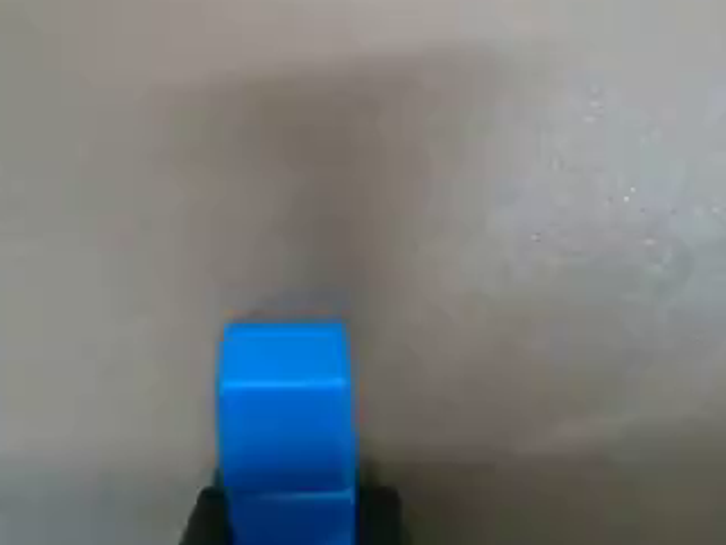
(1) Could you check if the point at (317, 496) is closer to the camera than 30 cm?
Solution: yes
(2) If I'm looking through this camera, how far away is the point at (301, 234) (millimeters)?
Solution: ~138 mm
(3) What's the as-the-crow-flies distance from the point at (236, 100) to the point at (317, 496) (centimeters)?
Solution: ~6.2 cm
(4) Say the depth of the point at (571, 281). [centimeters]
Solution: ~14.5 cm
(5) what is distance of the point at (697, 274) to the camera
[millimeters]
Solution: ~146 mm
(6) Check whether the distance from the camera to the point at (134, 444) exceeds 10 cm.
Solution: yes
